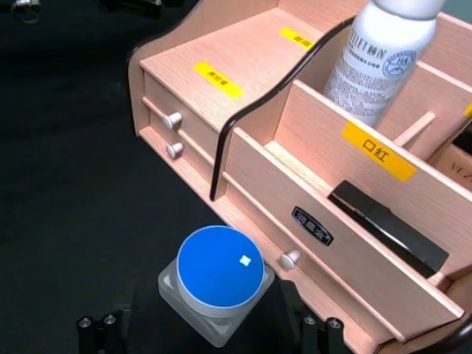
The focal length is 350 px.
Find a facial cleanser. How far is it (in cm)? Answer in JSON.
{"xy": [391, 43], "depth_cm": 19.3}
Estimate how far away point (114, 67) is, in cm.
41.9
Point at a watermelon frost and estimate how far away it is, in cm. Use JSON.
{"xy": [220, 277], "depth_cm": 20.7}
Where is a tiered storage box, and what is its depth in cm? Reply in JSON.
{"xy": [255, 57], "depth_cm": 30.0}
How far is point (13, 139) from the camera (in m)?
0.339
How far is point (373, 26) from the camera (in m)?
0.195
